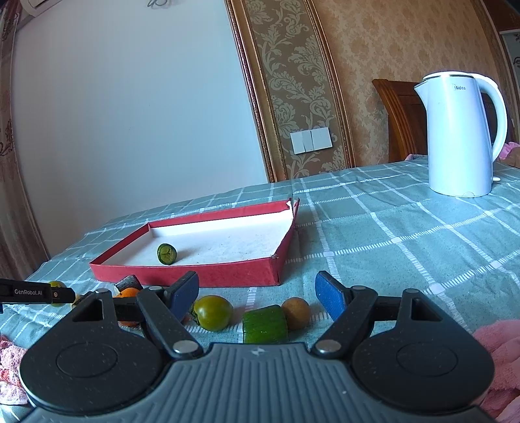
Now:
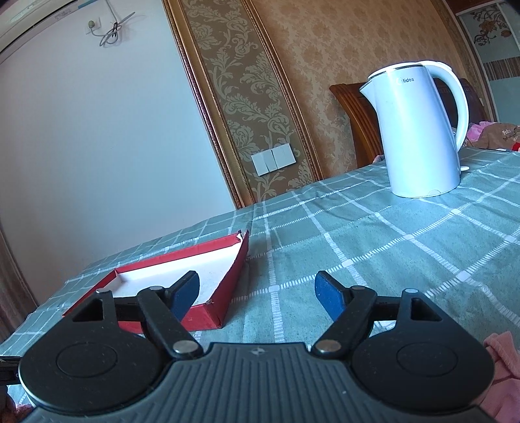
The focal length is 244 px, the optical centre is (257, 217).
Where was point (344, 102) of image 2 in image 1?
[384, 96]
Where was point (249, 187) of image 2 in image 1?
[284, 164]
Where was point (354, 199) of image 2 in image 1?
[394, 188]
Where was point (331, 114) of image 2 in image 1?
[370, 106]
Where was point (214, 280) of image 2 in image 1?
[261, 241]
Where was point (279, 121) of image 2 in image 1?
[321, 105]
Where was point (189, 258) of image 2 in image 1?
[230, 219]
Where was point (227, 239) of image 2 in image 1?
[274, 205]
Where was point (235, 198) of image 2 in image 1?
[269, 172]
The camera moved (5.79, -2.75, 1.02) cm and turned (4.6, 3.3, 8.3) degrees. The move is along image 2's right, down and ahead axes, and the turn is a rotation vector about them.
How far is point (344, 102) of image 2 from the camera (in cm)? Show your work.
Same point in image 1: (384, 96)
Lens distortion: too large to triangulate
Estimated depth ≈ 99.6 cm
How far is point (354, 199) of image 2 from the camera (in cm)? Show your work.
Same point in image 1: (394, 188)
Lens distortion: too large to triangulate
Estimated depth ≈ 46.2 cm
